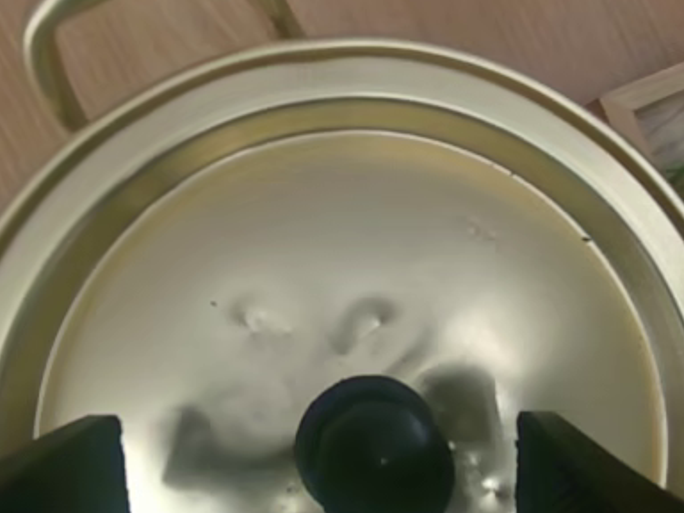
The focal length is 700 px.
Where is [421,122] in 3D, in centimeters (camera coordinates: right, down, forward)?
(1.7, -2.9, 15.1)

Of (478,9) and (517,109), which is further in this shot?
(478,9)

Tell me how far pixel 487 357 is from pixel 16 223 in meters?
0.098

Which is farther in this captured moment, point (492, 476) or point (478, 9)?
point (478, 9)

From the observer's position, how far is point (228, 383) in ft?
0.460

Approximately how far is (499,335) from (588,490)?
0.215 ft

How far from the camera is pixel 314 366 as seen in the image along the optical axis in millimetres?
140

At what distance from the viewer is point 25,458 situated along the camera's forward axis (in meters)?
0.096

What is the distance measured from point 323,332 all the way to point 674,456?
0.081 m

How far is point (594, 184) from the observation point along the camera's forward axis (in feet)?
0.487

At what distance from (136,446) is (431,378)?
61mm

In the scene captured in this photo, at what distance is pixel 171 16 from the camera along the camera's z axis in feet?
0.731

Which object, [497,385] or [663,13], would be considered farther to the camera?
[663,13]

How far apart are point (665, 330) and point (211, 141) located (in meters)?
0.106

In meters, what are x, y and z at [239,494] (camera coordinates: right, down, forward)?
(-0.020, 0.047, 0.136)

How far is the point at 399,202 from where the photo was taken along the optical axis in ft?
0.490

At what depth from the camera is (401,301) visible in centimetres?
14.4

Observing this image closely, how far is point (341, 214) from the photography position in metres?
0.149

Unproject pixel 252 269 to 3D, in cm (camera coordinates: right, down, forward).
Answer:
(-1.8, 0.3, 14.6)

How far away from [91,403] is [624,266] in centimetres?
11.6

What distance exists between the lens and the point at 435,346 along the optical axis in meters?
0.142
